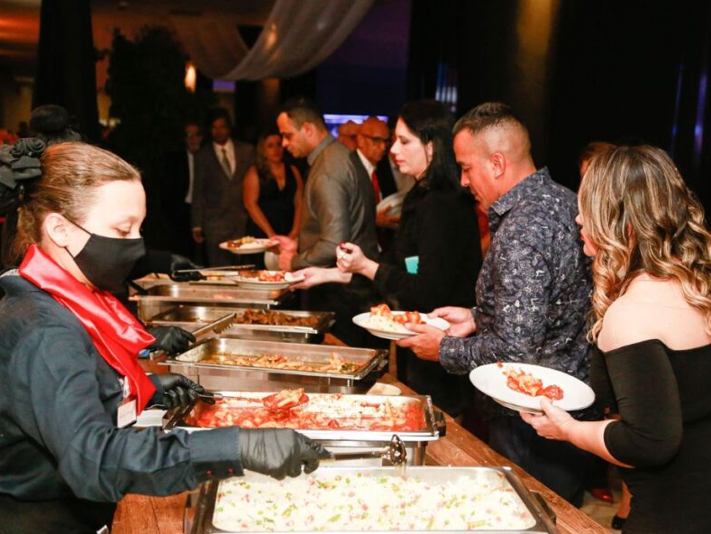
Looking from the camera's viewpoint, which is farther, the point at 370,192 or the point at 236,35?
the point at 236,35

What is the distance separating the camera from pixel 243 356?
2.52 meters

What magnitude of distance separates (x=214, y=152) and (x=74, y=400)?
212 inches

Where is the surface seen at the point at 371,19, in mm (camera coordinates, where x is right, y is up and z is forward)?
(190, 2875, 9427)

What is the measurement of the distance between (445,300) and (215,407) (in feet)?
3.48

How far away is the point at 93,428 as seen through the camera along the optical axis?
1127mm

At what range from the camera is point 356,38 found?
33.1ft

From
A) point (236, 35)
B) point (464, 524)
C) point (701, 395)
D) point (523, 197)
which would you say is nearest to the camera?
point (464, 524)

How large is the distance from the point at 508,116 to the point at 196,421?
3.80ft

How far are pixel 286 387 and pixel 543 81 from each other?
7.19 ft

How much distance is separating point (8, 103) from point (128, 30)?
369 inches

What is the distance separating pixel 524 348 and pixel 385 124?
2926mm

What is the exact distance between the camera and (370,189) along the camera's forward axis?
362 centimetres

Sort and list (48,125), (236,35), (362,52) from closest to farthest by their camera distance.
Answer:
1. (48,125)
2. (236,35)
3. (362,52)

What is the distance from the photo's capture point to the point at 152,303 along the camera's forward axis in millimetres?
3518

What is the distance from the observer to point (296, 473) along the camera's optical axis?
1.19 meters

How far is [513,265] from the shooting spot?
2.01m

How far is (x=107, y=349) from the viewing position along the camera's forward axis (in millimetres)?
1310

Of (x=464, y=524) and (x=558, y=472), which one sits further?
(x=558, y=472)

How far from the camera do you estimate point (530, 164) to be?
87.5 inches

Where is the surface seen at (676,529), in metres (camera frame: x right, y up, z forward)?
(0.61, -0.50, 1.51)

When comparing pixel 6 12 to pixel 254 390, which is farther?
pixel 6 12

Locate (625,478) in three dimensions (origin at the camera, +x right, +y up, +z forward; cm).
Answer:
(53, -42, 158)
